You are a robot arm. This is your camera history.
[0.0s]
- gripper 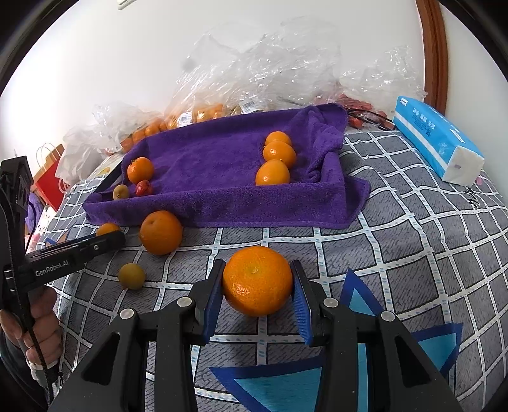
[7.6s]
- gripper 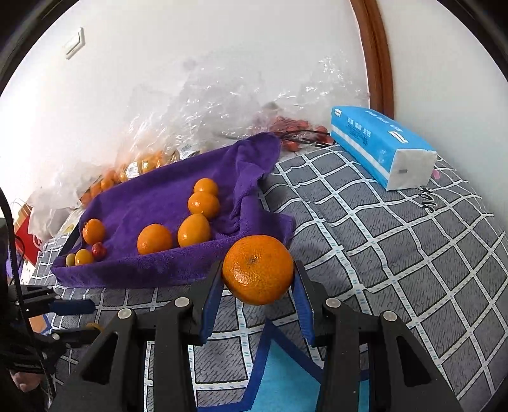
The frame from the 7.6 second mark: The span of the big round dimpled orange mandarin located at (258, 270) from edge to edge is 3.9 centimeters.
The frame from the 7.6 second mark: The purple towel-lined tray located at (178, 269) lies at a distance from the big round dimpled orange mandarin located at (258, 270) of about 9.1 centimeters.
